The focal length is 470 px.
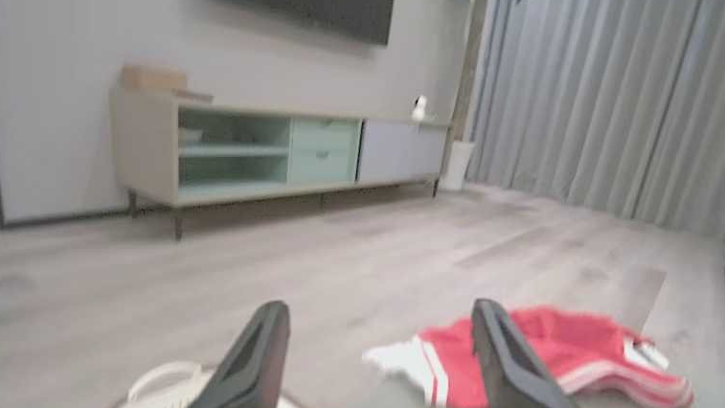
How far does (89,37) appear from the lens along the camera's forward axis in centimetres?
175.8

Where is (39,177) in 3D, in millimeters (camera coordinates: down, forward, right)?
(-92, 1716, -1152)

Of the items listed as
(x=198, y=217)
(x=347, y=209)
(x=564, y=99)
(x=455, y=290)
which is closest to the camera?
(x=455, y=290)

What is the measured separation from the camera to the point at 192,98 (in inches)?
69.08

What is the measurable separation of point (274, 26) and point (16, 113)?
115.3 centimetres

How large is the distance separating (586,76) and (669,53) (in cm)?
55.7

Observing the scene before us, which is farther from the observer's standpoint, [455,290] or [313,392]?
[455,290]

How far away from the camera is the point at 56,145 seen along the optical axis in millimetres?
1737

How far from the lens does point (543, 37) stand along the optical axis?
383.8 cm

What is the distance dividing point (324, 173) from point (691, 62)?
8.992ft

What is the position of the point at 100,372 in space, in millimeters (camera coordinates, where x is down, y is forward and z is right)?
(347, 939, -546)

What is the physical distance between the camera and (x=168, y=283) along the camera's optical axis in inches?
54.75

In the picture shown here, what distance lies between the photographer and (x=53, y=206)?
1762 mm

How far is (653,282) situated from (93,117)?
7.807 ft

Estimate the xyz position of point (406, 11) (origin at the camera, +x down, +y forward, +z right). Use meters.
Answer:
(-1.174, 3.075, 0.275)

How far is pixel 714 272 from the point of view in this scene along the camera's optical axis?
2.262 meters

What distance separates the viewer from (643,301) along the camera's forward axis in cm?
174.5

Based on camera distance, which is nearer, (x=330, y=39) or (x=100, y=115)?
(x=100, y=115)

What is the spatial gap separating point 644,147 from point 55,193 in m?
3.634

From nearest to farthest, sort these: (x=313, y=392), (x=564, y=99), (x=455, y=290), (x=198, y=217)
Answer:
(x=313, y=392)
(x=455, y=290)
(x=198, y=217)
(x=564, y=99)

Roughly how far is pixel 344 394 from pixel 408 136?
200.7 cm

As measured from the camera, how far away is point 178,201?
66.62 inches
